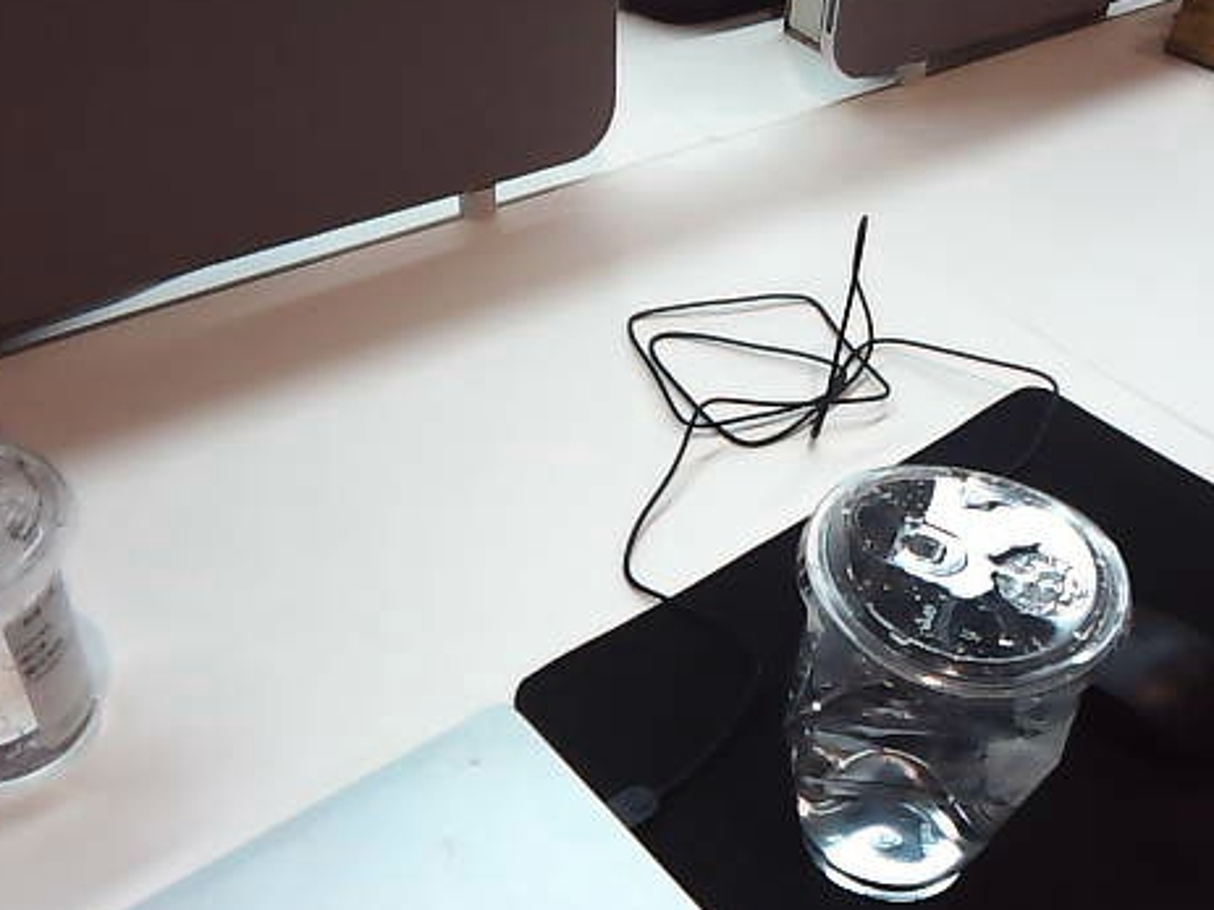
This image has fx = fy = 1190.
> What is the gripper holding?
No gripper is visible, and nothing appears to be held.
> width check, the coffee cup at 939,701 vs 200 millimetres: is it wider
no
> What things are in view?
Clear plastic cups, a black cable, a black mat, a pale flat panel, dark dividers and a white desk.
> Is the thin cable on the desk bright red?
No, it's black.
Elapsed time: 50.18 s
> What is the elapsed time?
The elapsed time is 50.18 s.
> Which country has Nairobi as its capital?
Kenya.
